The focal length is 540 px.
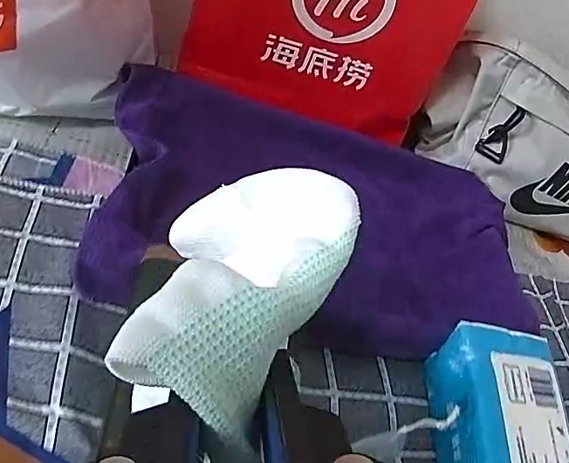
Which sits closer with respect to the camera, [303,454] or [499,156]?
[303,454]

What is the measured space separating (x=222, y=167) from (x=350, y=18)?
0.165m

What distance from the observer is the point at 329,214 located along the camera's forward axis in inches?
5.78

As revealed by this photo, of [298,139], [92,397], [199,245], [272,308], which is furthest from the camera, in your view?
[298,139]

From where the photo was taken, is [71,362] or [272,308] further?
[71,362]

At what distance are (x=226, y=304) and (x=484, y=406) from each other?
0.261 metres

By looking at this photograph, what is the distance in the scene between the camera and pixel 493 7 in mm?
541

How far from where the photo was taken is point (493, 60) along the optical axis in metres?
0.479

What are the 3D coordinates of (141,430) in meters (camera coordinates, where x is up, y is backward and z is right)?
(-0.035, -0.086, -0.024)

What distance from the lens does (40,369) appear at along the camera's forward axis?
27.2cm

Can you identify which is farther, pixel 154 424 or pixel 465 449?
pixel 465 449

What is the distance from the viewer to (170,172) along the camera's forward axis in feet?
1.287

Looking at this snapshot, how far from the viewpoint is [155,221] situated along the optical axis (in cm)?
35.7

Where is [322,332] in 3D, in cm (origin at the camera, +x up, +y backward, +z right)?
(-6.6, -34.8, 2.5)

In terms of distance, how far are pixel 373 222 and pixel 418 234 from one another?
4.8 cm

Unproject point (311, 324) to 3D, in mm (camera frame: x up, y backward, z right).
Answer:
(-60, -341, 18)

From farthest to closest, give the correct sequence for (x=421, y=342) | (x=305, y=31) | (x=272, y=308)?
(x=305, y=31), (x=421, y=342), (x=272, y=308)

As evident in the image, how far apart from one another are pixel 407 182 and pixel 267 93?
0.524ft

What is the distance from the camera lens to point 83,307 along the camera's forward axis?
1.016ft

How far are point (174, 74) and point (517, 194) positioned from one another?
1.216 feet

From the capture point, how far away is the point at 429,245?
18.68 inches

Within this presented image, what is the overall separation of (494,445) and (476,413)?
25 millimetres

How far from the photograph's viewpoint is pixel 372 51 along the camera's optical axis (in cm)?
44.3
